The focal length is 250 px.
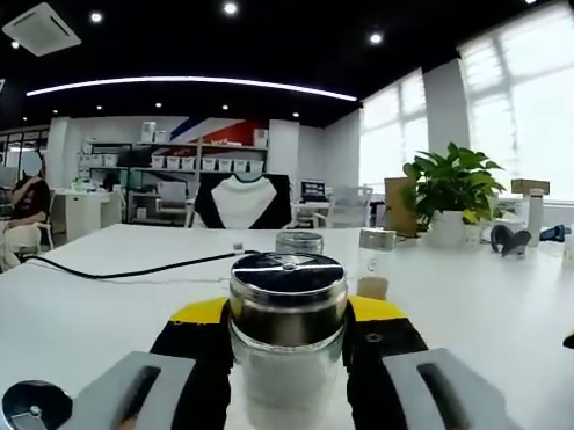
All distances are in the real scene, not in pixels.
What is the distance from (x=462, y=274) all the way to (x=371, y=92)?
4.09 meters

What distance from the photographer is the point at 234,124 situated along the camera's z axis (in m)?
5.11

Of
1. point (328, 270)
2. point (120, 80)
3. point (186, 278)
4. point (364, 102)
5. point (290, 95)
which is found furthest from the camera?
point (290, 95)

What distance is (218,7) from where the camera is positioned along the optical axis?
192.7 centimetres

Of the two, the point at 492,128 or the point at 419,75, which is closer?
the point at 492,128

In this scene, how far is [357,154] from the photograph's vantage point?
433.1cm

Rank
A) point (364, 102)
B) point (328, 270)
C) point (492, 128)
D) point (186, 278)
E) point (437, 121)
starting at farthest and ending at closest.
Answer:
point (364, 102) > point (437, 121) > point (492, 128) > point (186, 278) > point (328, 270)

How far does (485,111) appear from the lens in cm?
170.1

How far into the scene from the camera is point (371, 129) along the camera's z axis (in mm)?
3835

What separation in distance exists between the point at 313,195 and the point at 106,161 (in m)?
4.35

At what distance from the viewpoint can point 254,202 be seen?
1.14 metres

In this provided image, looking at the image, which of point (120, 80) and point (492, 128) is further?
point (120, 80)

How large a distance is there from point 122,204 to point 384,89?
495.8 cm

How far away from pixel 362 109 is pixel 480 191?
3.99 meters

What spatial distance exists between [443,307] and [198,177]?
4.90 meters

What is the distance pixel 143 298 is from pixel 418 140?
10.918ft

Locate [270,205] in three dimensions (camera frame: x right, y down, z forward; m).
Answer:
(-0.075, -0.043, 1.123)

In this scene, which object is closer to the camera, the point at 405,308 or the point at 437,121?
the point at 405,308

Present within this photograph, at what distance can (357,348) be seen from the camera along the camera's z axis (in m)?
0.07

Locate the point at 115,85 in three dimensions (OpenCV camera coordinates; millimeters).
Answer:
(-3432, -2457, 3413)

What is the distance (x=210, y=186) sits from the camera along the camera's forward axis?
1.17m

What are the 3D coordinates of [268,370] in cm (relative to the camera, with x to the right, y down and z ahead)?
(-0.8, 6.3, 8.4)

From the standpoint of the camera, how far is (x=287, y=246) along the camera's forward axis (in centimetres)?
26.0
